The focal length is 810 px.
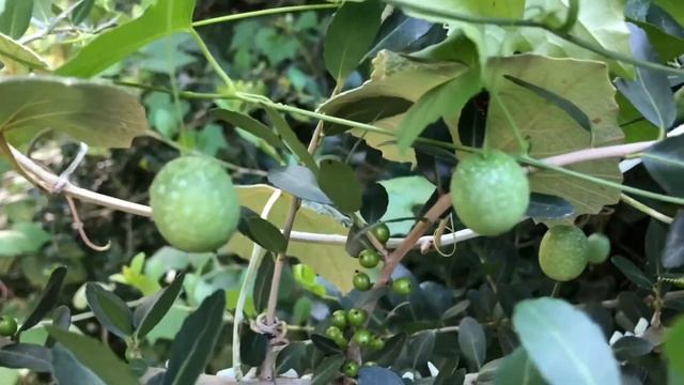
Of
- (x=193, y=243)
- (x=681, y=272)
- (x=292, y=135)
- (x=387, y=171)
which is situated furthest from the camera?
(x=387, y=171)

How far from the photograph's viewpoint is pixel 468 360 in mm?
479

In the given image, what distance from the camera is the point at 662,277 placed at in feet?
1.63

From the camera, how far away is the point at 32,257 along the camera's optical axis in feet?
4.13

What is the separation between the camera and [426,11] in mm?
264

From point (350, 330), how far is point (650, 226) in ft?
0.68

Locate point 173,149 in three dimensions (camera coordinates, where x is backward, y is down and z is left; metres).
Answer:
(-1.31, -0.07, 0.27)

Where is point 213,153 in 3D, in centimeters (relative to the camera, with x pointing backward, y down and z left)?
(-123, -6, 20)

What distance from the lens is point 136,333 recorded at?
39 centimetres

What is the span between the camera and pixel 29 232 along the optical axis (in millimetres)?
1154

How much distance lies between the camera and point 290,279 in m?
0.98

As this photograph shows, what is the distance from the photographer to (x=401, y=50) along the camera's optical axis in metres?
0.42

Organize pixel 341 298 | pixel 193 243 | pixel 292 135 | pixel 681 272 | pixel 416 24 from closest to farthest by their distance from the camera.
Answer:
pixel 193 243 → pixel 292 135 → pixel 416 24 → pixel 681 272 → pixel 341 298

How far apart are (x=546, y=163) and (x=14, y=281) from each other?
123 cm

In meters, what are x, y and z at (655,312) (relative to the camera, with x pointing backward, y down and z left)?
(-0.49, 0.07, -0.19)

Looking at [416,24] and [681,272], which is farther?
[681,272]

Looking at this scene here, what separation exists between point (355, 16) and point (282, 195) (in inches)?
7.1

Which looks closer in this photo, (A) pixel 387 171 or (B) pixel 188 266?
(A) pixel 387 171

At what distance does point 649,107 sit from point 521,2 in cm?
10

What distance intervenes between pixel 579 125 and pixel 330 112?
0.37ft

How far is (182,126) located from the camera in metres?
0.30

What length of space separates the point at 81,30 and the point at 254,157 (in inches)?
17.3
